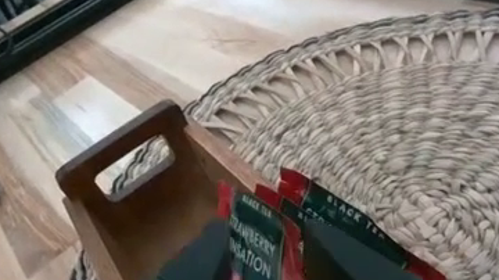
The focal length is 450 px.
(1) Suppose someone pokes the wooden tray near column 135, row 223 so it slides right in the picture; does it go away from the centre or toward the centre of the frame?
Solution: Toward the centre.
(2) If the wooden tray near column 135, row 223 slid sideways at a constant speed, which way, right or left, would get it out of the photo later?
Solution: Right.
